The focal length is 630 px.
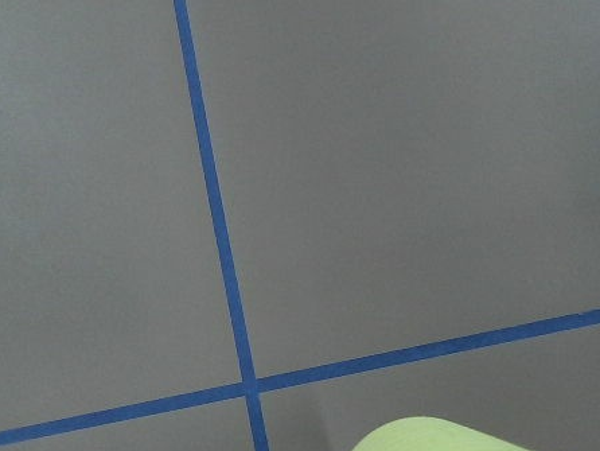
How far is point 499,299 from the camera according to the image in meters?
0.43

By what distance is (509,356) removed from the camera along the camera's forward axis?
0.42m

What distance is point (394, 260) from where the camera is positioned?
44.1 cm

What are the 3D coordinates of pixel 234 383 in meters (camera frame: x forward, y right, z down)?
(0.438, -0.046, 0.111)

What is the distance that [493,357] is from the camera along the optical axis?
0.42 meters

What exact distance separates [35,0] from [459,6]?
34.0 centimetres

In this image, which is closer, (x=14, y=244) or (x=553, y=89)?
(x=553, y=89)

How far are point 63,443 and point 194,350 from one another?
0.380ft

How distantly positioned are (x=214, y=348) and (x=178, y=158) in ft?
0.48

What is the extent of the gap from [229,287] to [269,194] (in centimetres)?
7.4

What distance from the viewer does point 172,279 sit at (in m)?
0.46

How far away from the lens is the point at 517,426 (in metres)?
0.41

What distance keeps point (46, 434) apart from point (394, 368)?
0.26 meters

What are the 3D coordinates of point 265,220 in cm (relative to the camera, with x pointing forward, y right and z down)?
(45.9, -2.5, -0.4)

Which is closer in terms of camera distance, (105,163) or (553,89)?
(553,89)

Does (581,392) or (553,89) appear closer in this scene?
(581,392)

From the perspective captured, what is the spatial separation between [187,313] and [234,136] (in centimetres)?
13.6

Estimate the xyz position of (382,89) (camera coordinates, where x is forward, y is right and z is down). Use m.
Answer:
(0.467, 0.061, -0.100)

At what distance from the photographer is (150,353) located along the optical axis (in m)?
0.45

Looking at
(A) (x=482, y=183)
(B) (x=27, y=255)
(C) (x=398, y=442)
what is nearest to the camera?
(C) (x=398, y=442)

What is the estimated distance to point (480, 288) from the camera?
429 mm

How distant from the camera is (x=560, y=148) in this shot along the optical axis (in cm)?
44.1

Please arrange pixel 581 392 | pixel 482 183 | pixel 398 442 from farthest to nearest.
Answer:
pixel 482 183 → pixel 581 392 → pixel 398 442
